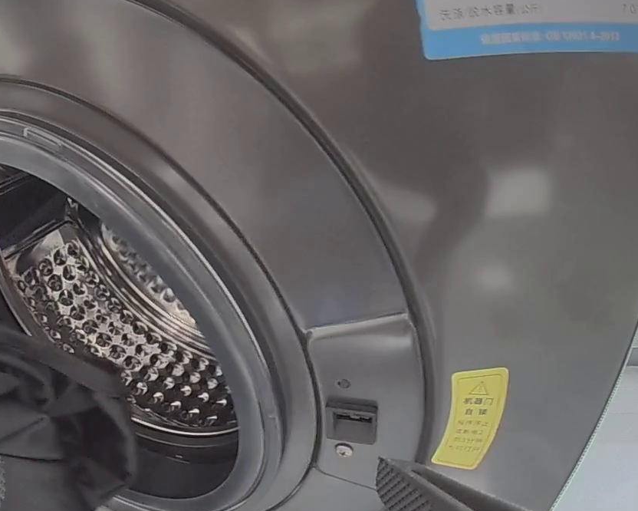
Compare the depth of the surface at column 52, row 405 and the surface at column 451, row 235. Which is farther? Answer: surface at column 52, row 405
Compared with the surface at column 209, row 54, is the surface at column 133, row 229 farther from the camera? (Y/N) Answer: Y
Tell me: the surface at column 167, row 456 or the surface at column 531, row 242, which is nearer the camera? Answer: surface at column 531, row 242
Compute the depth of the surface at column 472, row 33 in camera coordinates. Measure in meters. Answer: 0.09
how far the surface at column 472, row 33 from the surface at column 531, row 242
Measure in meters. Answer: 0.06
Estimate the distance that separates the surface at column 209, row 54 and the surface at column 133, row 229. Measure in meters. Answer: 0.07
